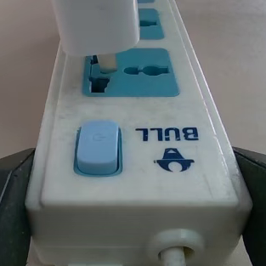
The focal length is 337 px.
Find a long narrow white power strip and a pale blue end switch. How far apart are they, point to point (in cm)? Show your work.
Long narrow white power strip: at (138, 176), depth ≈ 8.6 cm
Pale blue end switch: at (97, 149), depth ≈ 8.9 cm
Difference in the image plane ≈ 1.3 cm
Depth difference = 8.9 − 8.6 = 0.3 cm
Straight-line distance = √(difference in the image plane² + depth difference²) = √(1.3² + 0.3²) = 1.3 cm
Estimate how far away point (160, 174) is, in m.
0.086
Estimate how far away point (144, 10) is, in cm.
16.6
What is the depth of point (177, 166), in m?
0.088
